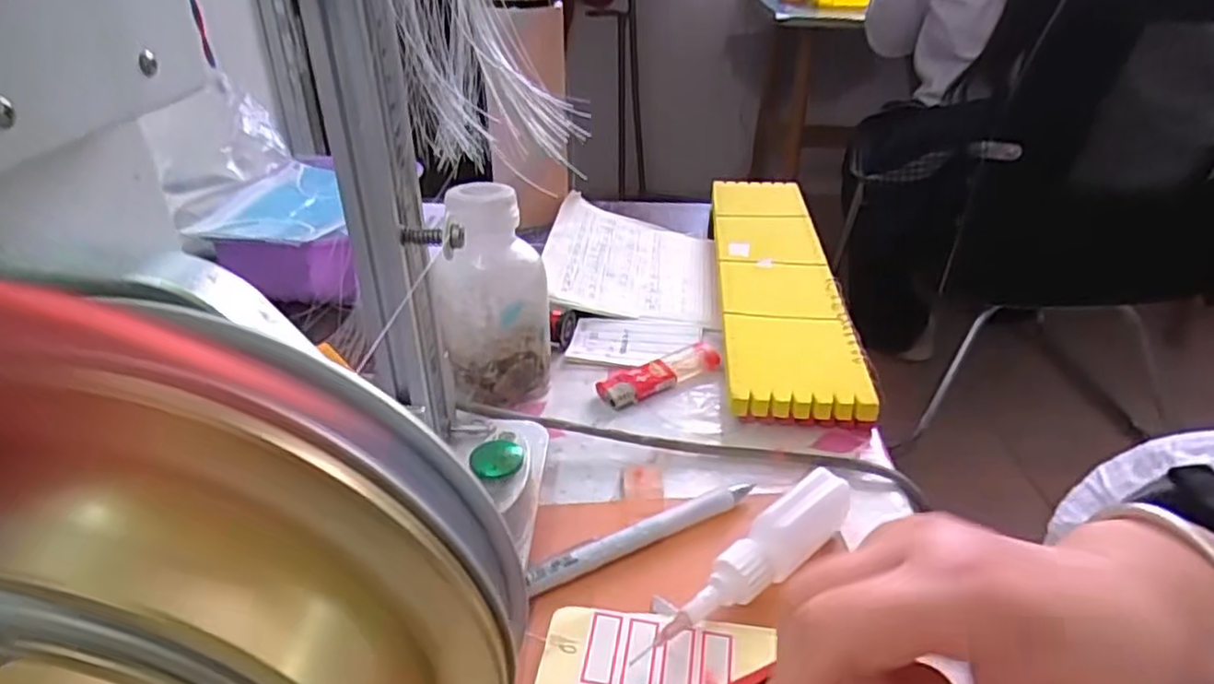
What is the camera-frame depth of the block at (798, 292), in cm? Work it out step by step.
Edge pixels: (784, 181), (805, 422)
True size parallel to the image plane ≈ 18.2 cm
Apparent size = √((805 - 784)² + (422 - 181)²) = 242 px
Focal length ≈ 710 px
Depth = focal length · true size / apparent size = 710 · 18.2 / 242 = 53.4 cm
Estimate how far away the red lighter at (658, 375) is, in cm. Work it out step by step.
Edge pixels: (599, 398), (717, 349)
True size parallel to the image plane ≈ 8.0 cm
Apparent size = √((717 - 599)² + (398 - 349)²) = 128 px
Depth = focal length · true size / apparent size = 710 · 8.0 / 128 = 44.4 cm
